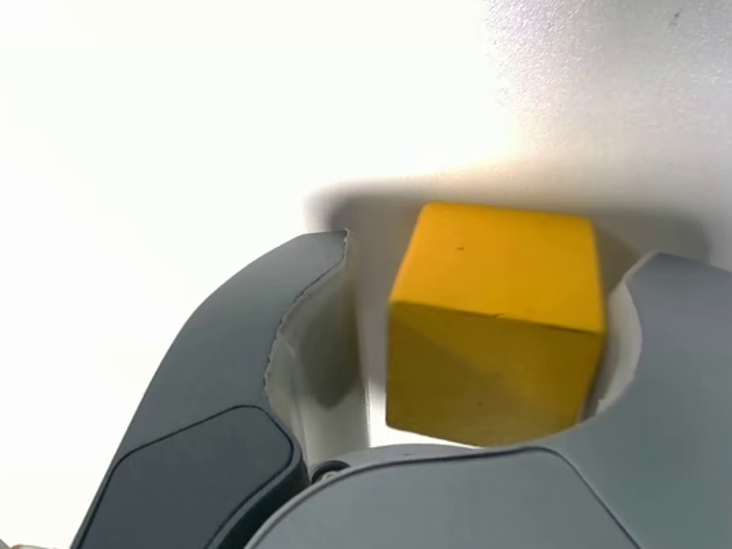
Between the point at (87, 488) and the point at (460, 296), which is nearer the lens?
The point at (460, 296).

I want to know how far the point at (376, 38) is from the camera.
111 mm.

Which sits in front relative to the camera, the point at (10, 90) or the point at (342, 533)?
The point at (342, 533).

Please compute the straight-line distance between the point at (87, 488) and the point at (10, 90).
245 mm.

Tell me the distance between the camera and the point at (450, 324).
99 mm.

How far is the point at (376, 38) located from the point at (533, 100)?
35 mm.

Find the depth of the point at (533, 100).
109 mm.

